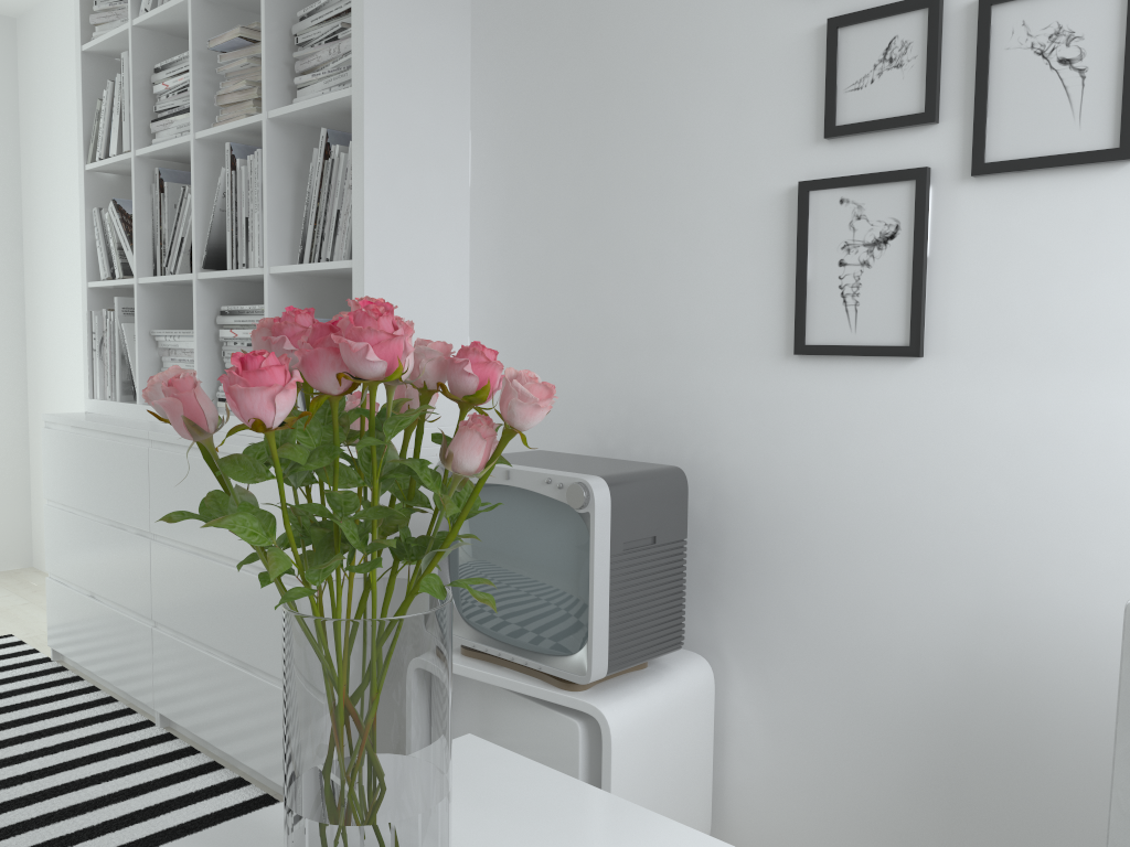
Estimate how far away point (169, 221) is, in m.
2.986
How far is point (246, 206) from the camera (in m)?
2.618
